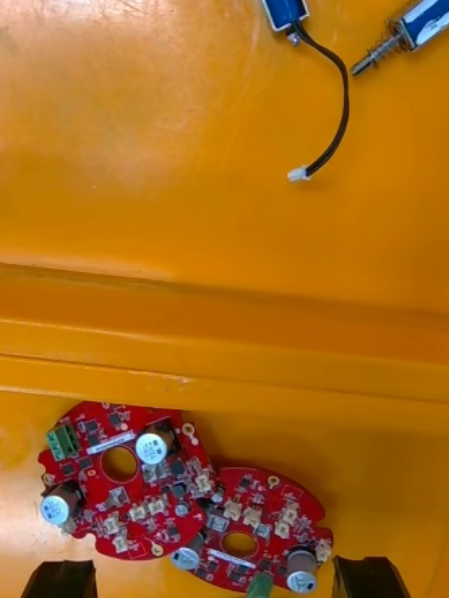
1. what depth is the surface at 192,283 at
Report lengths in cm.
Looks like 25.7 cm.
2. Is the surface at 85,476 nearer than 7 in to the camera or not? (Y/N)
N
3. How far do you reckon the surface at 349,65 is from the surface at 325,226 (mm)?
Roughly 70 mm.
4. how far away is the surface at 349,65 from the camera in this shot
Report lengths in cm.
About 23.4 cm.
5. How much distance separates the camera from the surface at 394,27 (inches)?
It's about 8.7 in away.
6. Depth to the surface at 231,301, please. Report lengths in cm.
Depth: 24.8 cm.
